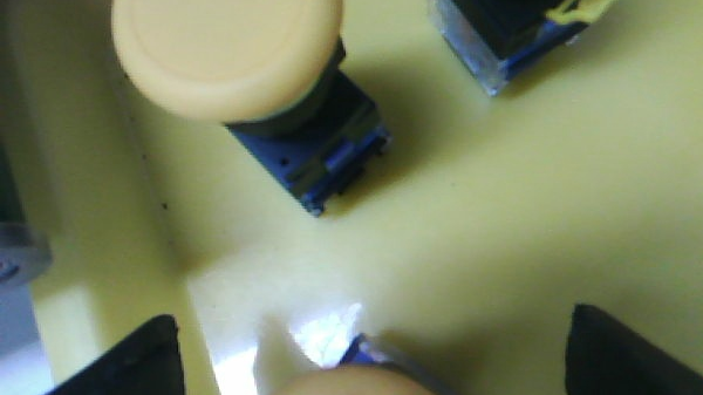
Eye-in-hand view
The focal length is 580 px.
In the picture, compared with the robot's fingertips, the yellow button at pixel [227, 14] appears higher.
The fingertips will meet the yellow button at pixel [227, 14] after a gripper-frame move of 26mm to the left, 66mm up and 2mm back.
